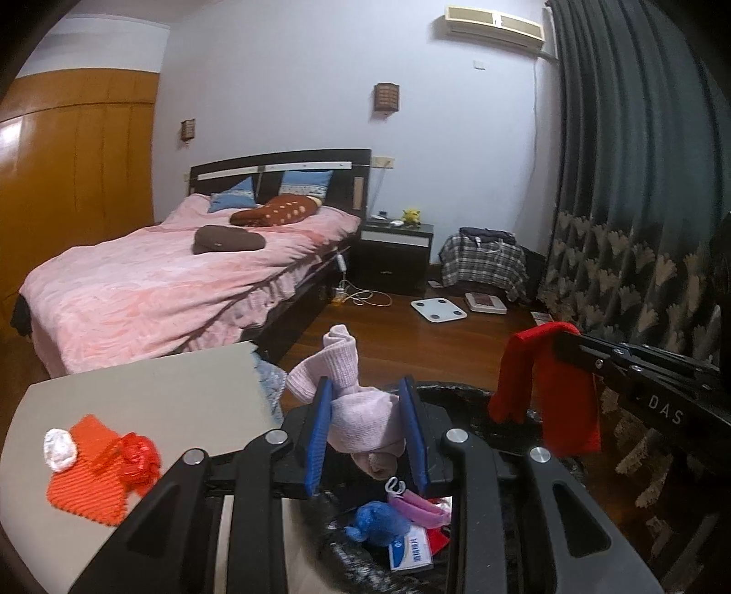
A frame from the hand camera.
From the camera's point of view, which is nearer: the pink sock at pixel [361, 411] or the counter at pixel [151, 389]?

The pink sock

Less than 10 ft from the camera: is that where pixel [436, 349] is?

Yep

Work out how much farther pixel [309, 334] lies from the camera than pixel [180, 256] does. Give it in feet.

1.6 ft

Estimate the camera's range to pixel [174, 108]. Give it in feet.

6.6 ft

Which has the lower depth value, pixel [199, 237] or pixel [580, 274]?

Pixel [199, 237]

